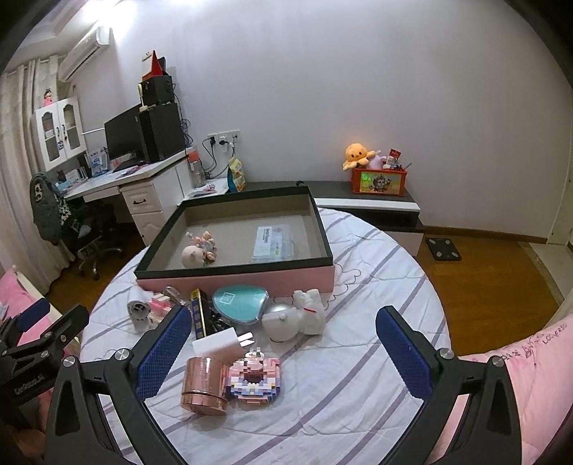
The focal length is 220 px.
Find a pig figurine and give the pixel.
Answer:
[195, 255]

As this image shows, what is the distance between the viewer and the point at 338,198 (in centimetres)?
120.2

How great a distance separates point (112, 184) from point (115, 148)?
0.551 metres

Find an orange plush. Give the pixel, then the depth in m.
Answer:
(358, 153), 1.141 m

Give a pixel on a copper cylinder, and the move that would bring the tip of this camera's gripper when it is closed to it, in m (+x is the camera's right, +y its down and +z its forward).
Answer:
(203, 386), offset (-0.072, 0.091, 0.032)

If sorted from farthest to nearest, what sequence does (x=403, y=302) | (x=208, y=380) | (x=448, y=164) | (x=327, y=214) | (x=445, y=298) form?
(x=448, y=164) → (x=445, y=298) → (x=327, y=214) → (x=403, y=302) → (x=208, y=380)

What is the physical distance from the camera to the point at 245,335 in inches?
8.82

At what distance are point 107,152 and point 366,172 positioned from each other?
225.7cm

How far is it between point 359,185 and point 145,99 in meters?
1.454

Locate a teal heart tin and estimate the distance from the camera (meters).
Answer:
[239, 300], 0.253 meters

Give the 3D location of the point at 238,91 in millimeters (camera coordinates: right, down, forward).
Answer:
(-281, -1000, 1157)

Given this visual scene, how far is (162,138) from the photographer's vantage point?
113.0cm

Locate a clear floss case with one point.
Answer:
(273, 242)

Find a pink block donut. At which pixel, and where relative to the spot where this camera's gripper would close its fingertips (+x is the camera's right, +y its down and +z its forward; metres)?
[254,381], offset (-0.028, 0.096, 0.056)

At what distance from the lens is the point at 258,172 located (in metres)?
1.495

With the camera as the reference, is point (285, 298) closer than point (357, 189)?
Yes

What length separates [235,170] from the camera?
133.5 centimetres

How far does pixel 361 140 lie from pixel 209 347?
4.677 ft

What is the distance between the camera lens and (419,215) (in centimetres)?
145.5

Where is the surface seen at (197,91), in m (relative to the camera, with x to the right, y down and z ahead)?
(-0.585, -1.065, 1.167)

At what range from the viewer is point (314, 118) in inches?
47.75

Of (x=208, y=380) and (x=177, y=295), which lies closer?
(x=208, y=380)

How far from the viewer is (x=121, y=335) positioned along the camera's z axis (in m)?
0.237
